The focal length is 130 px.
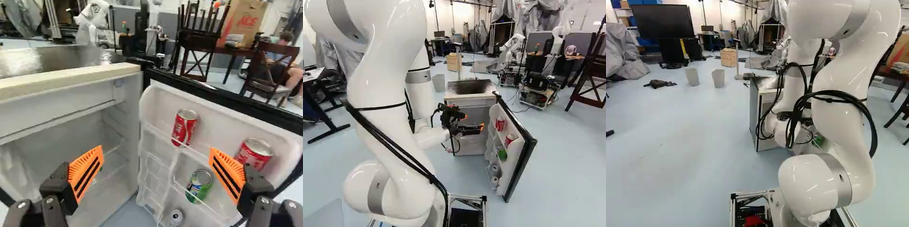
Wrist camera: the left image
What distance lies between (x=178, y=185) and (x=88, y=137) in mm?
611

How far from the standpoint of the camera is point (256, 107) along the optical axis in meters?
0.275

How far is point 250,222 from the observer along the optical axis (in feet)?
0.266

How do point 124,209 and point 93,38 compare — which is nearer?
point 124,209

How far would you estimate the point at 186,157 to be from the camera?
43.4 cm

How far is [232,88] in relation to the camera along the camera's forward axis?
277.6cm

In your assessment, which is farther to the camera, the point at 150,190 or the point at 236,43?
the point at 236,43

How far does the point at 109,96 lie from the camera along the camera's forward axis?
0.518 m

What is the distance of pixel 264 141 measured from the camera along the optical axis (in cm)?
27.6

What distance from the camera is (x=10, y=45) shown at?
4.515 metres

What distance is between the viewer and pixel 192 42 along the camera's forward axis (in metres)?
1.897

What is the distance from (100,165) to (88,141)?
741mm

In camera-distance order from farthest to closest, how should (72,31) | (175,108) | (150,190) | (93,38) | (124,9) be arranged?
1. (72,31)
2. (124,9)
3. (93,38)
4. (150,190)
5. (175,108)

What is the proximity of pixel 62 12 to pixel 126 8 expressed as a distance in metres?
3.119

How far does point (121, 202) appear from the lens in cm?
69.7

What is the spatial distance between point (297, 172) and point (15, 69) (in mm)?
666

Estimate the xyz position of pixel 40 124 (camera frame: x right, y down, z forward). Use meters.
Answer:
(-0.318, 0.033, 0.397)

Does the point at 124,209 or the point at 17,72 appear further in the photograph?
the point at 124,209

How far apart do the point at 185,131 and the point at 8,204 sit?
0.453 m

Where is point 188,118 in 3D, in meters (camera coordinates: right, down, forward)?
(0.094, 0.014, 0.338)

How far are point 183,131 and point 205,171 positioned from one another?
17.3 cm

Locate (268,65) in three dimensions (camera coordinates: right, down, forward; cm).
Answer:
(128.6, -53.1, 143.1)

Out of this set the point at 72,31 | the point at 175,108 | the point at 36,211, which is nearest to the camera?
the point at 36,211
